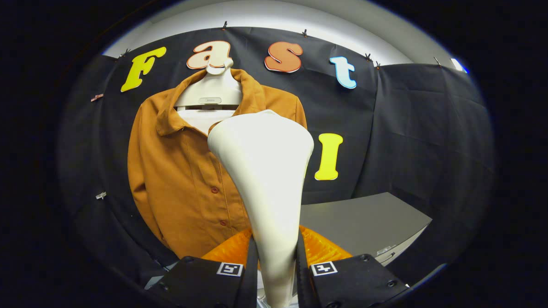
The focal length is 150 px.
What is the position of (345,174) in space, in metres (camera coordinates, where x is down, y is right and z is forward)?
(0.164, 0.517, 0.990)

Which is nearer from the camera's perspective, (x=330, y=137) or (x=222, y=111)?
(x=222, y=111)

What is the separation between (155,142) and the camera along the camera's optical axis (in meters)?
0.240

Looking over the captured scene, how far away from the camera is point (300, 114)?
0.332 meters

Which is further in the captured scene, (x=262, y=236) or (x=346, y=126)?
(x=346, y=126)

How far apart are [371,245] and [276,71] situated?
0.933m

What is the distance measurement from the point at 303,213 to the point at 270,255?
0.393 meters

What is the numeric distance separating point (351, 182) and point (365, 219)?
0.700 m

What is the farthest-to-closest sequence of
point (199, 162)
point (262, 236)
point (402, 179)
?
point (402, 179) → point (199, 162) → point (262, 236)

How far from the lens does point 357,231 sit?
1.147ft

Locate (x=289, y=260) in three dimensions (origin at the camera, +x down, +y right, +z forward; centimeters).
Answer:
(9.8, 1.2, 9.2)

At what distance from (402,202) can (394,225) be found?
21.3 cm

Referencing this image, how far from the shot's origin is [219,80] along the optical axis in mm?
259

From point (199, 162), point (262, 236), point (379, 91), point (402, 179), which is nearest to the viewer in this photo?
point (262, 236)

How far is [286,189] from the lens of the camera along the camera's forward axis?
103 millimetres

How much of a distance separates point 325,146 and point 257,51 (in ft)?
2.478

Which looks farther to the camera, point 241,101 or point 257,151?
point 241,101

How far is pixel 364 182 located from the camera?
1016 millimetres

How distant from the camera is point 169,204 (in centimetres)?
24.9

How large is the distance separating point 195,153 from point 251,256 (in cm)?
24.4

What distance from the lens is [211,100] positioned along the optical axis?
26.3cm

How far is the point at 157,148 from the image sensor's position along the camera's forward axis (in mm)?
240

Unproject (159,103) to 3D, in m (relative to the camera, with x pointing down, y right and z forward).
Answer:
(-0.128, -0.243, 0.233)
